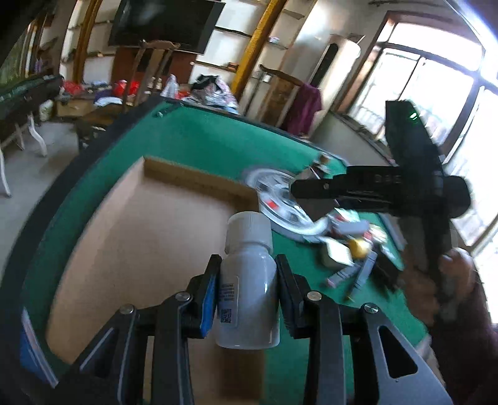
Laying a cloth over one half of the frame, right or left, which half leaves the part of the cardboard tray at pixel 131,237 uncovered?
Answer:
right
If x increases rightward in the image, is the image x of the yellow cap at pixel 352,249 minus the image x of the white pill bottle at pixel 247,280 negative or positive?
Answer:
positive
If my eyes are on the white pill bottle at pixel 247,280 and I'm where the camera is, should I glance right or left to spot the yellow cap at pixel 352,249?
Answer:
right
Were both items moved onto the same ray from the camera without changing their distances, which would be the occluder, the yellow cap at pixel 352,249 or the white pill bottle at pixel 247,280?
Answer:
the white pill bottle
